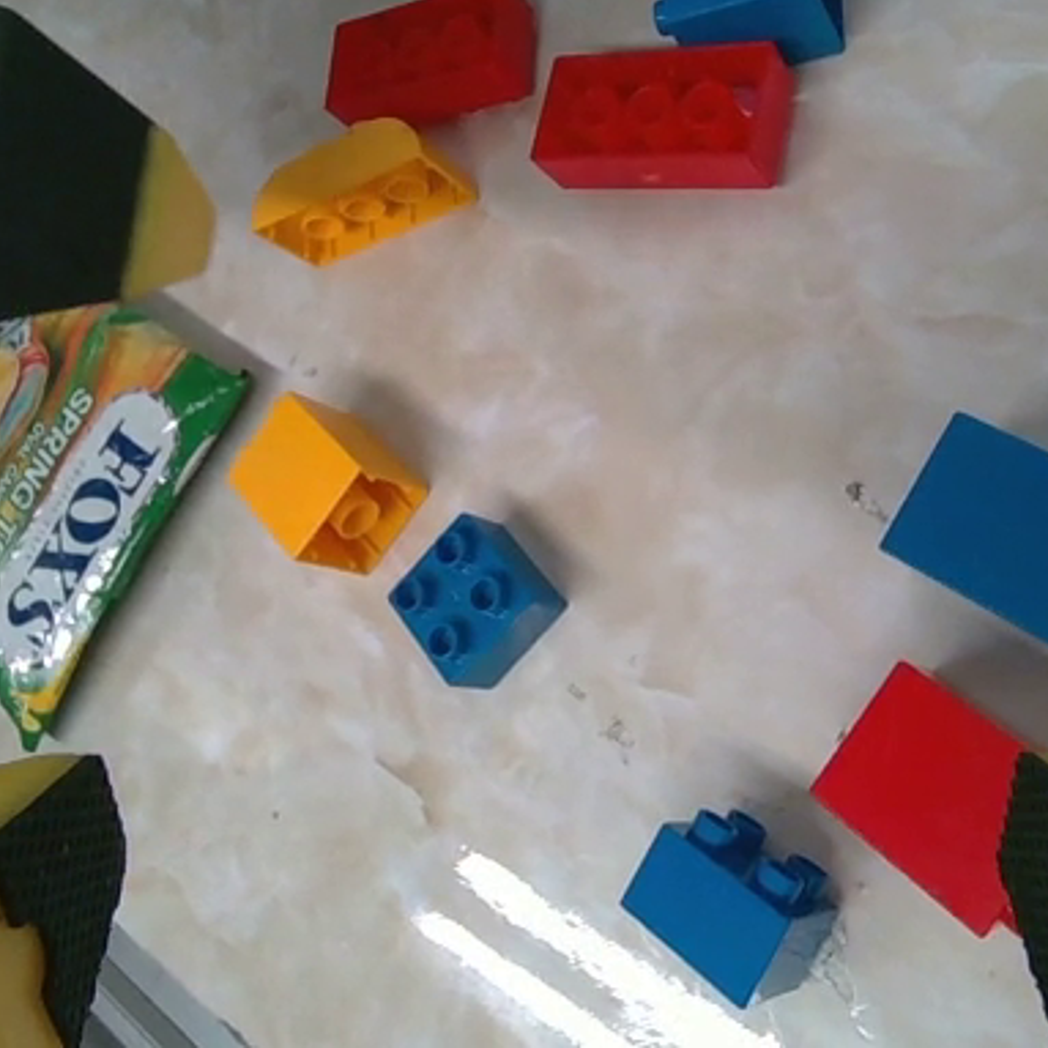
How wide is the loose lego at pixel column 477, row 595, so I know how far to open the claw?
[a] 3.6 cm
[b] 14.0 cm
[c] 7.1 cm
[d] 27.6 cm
[a] 3.6 cm

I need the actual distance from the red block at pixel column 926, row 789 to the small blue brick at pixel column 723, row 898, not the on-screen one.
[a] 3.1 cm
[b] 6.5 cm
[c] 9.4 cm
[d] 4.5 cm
[d] 4.5 cm

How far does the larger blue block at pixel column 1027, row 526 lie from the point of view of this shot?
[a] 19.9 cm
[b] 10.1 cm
[a] 19.9 cm

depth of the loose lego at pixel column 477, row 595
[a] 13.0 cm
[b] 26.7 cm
[b] 26.7 cm

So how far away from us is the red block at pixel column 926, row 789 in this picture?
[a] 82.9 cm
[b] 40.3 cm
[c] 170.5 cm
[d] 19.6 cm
[d] 19.6 cm

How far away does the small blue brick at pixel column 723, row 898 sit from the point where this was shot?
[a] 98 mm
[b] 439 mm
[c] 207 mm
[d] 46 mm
[c] 207 mm

